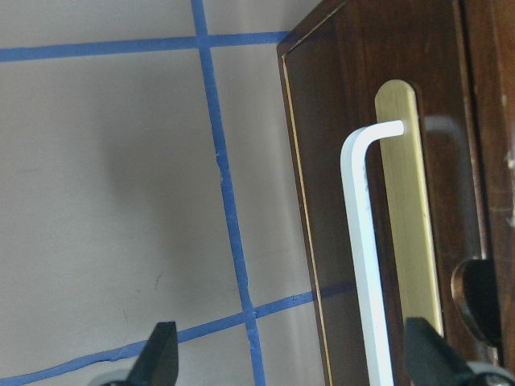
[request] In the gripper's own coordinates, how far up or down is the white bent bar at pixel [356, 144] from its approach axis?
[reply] Move 79 mm up.
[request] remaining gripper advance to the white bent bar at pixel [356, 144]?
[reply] 28 mm forward.
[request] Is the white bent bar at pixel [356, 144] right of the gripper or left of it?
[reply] Confirmed: right.
